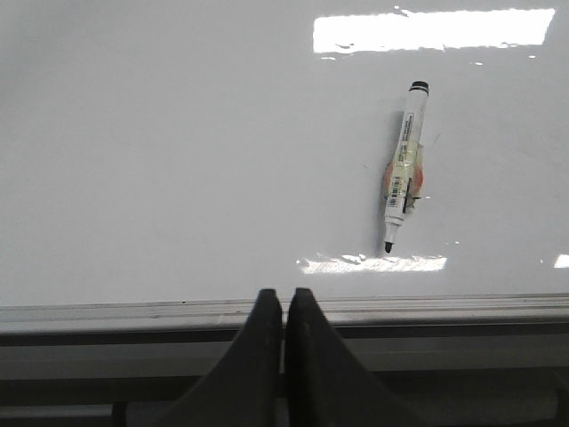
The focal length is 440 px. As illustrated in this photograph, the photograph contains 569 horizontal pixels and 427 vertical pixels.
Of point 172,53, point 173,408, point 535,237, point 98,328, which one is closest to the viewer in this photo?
point 173,408

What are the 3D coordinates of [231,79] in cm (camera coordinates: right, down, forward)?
(-4.5, -9.8, 37.1)

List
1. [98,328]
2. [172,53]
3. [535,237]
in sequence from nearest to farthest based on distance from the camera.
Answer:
[98,328] < [535,237] < [172,53]

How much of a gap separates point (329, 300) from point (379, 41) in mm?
224

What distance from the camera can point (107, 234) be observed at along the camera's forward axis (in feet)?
1.100

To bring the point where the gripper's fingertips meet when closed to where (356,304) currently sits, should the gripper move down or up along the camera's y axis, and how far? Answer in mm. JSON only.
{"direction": "down", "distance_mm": 49}

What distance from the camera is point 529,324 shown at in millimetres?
331

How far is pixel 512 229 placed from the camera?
1.137 ft

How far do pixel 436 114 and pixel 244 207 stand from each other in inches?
7.01

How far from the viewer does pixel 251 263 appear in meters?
0.334

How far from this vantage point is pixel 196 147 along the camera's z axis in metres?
0.355

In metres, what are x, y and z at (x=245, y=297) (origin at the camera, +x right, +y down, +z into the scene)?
(-0.029, 0.076, 0.328)

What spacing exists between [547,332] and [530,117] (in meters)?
0.172

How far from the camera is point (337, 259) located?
1.105 ft

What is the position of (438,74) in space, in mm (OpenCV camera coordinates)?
(131, -104, 377)

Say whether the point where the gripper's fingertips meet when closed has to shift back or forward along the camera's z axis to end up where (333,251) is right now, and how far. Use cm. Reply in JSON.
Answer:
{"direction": "forward", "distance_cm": 22.2}

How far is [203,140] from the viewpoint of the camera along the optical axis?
357mm

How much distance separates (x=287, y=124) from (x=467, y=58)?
0.548ft

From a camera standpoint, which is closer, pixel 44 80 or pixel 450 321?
pixel 450 321

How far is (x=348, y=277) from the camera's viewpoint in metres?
0.334

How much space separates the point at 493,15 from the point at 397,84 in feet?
0.367

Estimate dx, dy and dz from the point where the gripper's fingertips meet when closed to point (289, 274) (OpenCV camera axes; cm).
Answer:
(0.4, 2.7, 21.6)

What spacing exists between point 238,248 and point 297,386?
0.251 meters

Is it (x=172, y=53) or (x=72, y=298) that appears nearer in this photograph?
(x=72, y=298)

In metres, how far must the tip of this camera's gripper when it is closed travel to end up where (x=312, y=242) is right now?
0.224

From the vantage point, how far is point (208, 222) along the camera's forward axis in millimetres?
340

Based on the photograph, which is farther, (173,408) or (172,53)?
(172,53)
